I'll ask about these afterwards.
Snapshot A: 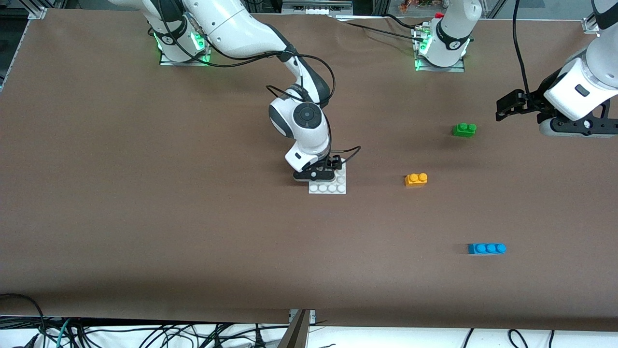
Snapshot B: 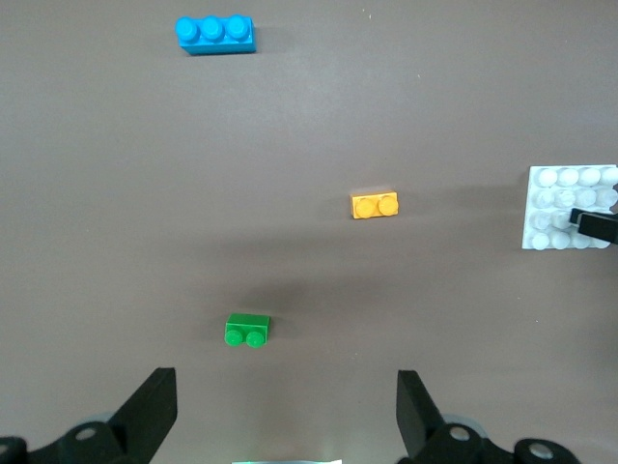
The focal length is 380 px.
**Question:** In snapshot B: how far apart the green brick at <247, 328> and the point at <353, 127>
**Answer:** My estimate is 33.8 centimeters.

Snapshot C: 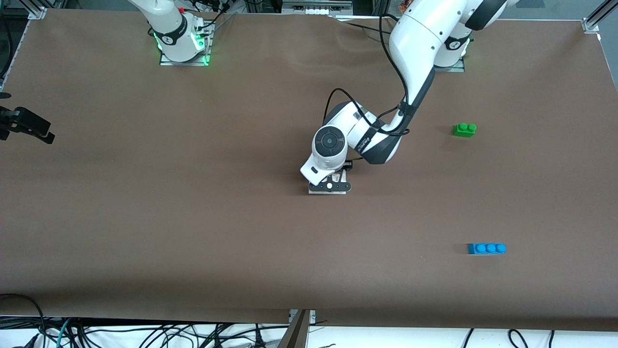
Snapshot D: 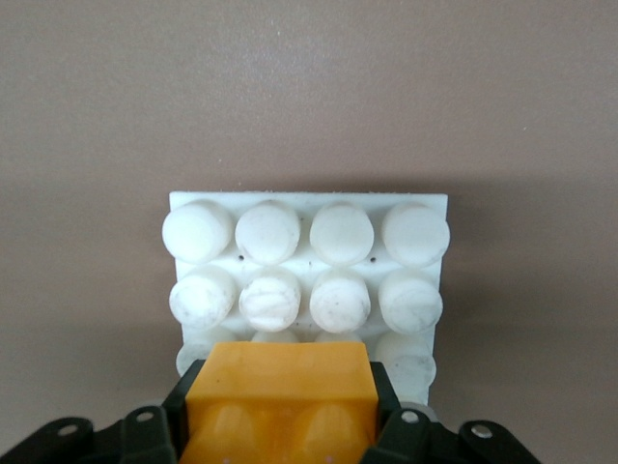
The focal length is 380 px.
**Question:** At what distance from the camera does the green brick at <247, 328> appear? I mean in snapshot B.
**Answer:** 56.8 centimeters or so.

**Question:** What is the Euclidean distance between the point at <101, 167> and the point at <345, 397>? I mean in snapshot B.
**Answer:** 53.2 centimeters or so.

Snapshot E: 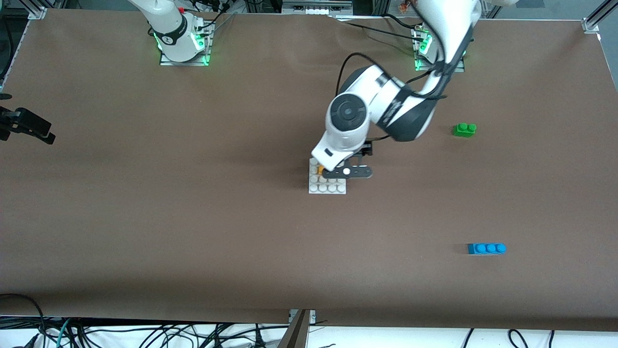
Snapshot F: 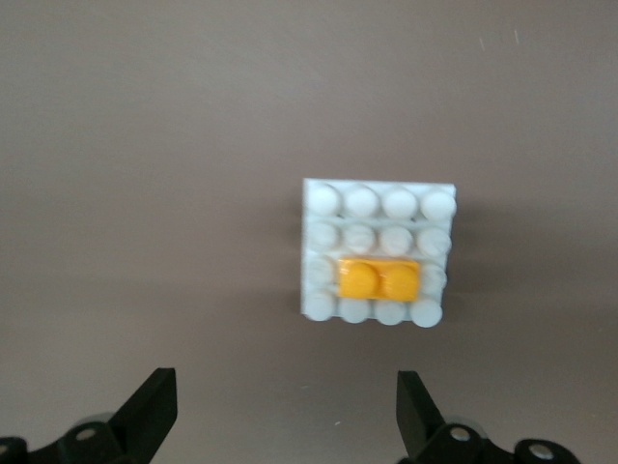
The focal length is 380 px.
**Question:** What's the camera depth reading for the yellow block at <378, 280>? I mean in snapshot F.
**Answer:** Somewhere near 29.9 centimeters.

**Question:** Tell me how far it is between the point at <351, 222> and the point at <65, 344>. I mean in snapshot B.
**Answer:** About 50.5 centimeters, straight-line.

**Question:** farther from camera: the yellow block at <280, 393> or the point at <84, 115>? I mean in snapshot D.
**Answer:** The point at <84, 115> is more distant.

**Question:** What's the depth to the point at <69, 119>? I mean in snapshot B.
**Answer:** 52.9 centimeters or so.

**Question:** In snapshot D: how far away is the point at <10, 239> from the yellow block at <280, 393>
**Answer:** Looks like 16.5 centimeters.

